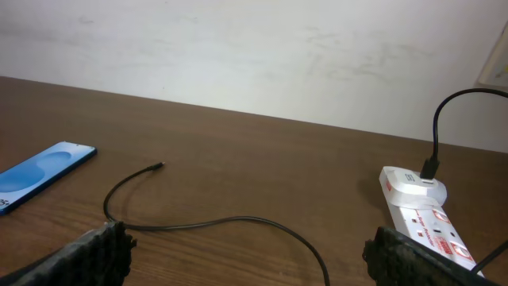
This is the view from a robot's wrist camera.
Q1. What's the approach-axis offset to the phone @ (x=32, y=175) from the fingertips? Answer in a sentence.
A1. The axial distance from the jaws to the phone @ (x=32, y=175) is 23.5 cm.

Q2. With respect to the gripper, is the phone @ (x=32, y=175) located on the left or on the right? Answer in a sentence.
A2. To grasp the phone @ (x=32, y=175), the jaws have to slide left.

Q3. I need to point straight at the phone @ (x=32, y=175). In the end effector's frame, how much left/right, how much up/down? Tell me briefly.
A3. Shift 31.2 cm left and 12.1 cm down.

